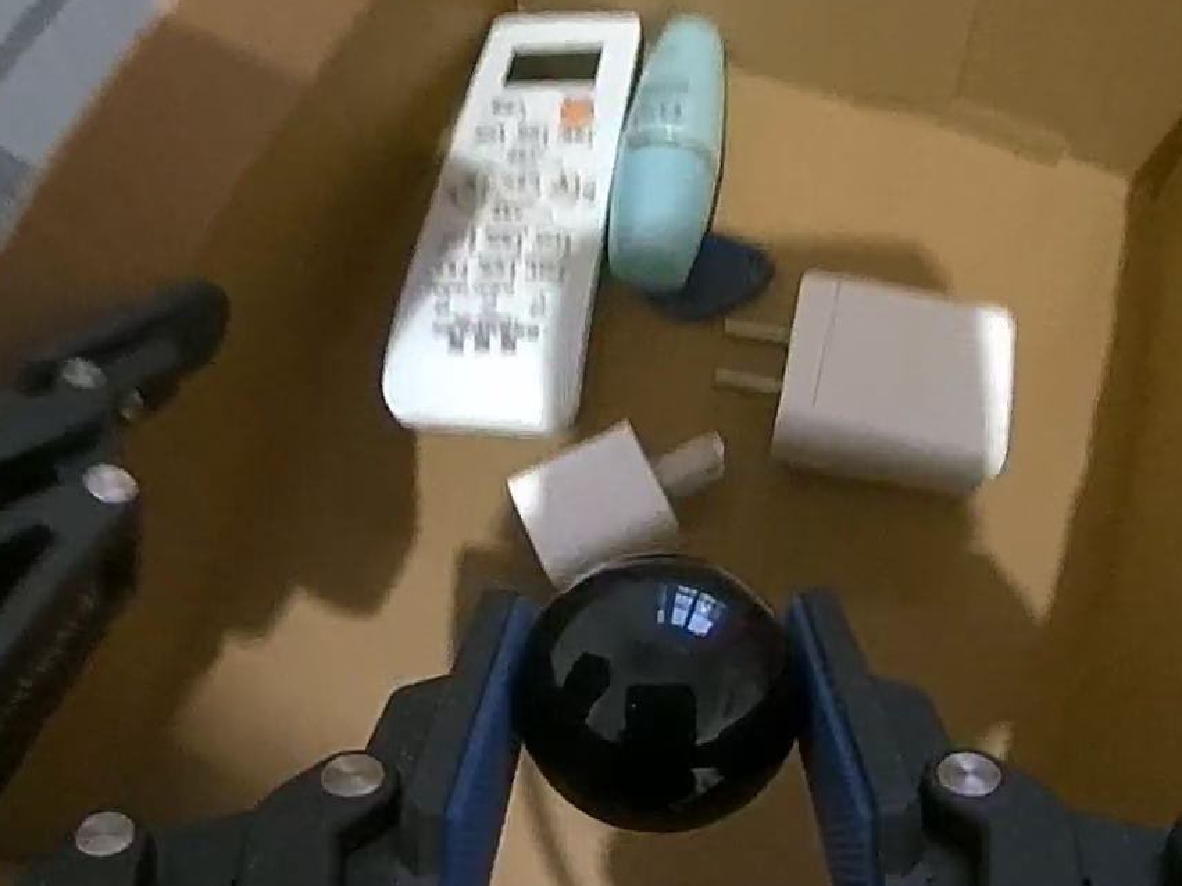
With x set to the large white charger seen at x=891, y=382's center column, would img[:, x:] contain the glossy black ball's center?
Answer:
No.
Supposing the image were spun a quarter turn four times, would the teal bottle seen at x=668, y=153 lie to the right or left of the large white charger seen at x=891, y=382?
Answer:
Left.
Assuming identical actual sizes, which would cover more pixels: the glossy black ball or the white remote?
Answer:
The glossy black ball.
